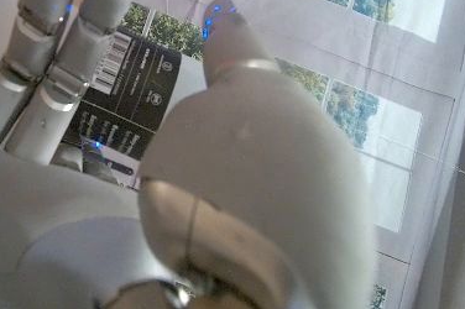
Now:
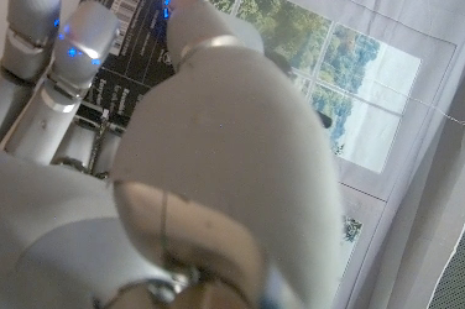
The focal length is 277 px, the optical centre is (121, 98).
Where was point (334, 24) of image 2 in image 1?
[331, 80]
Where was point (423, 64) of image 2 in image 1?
[424, 118]
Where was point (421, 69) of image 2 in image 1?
[423, 123]
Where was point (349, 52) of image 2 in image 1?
[349, 107]
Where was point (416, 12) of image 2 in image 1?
[409, 68]
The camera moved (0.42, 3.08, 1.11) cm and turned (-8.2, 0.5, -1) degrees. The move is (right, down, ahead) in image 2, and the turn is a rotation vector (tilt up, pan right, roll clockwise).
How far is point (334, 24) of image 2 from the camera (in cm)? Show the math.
In image 1: (331, 80)
Lens distortion: small, but non-square pixels can throw off triangulation
Depth ≈ 55.5 cm
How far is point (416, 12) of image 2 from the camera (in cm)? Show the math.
In image 1: (409, 68)
Lens distortion: small, but non-square pixels can throw off triangulation
Depth ≈ 55.9 cm
